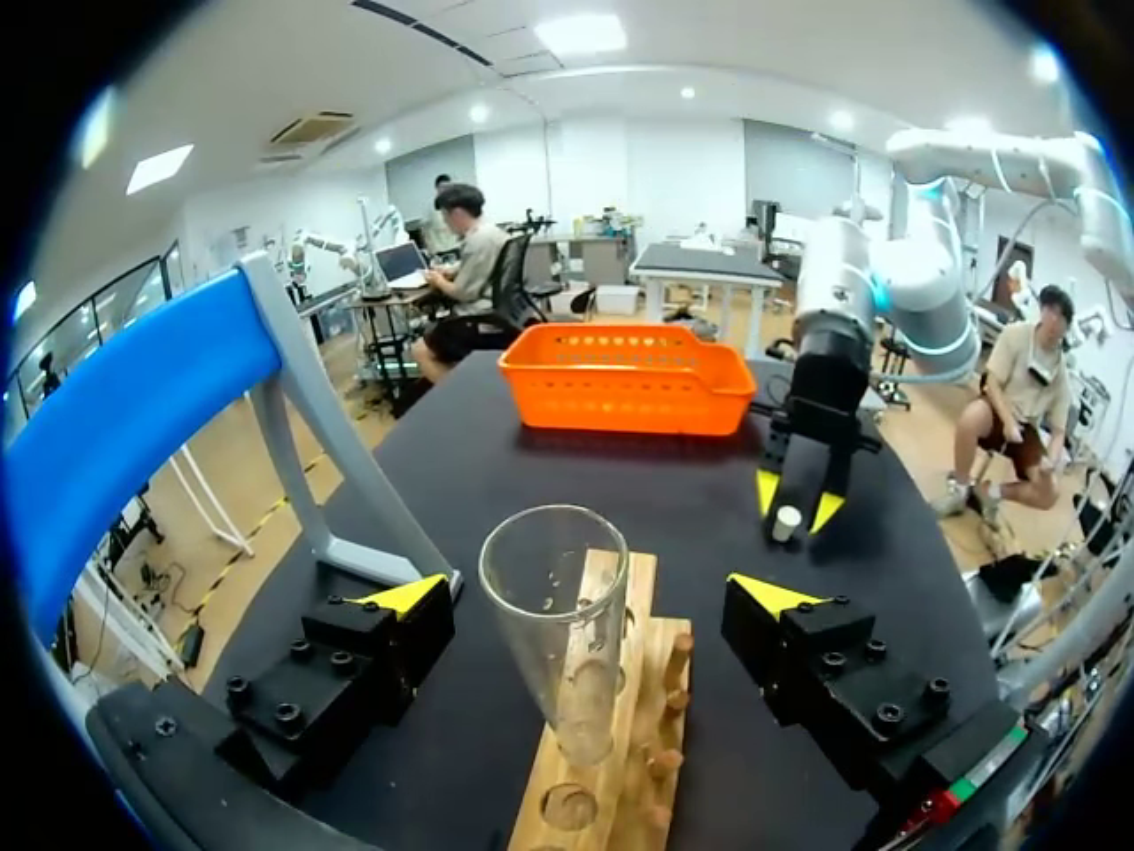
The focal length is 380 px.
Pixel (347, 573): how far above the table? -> It's 0.0 cm up.
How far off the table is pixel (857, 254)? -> It's 23.3 cm up.
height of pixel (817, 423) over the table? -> Its height is 8.4 cm.
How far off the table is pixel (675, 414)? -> It's 3.2 cm up.
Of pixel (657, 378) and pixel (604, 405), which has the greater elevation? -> It's pixel (657, 378).
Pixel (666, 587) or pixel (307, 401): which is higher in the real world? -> It's pixel (307, 401).
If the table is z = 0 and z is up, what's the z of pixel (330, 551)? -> It's 1.5 cm up.
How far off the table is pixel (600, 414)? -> It's 2.7 cm up.
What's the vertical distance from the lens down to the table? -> It's 24.8 cm up.
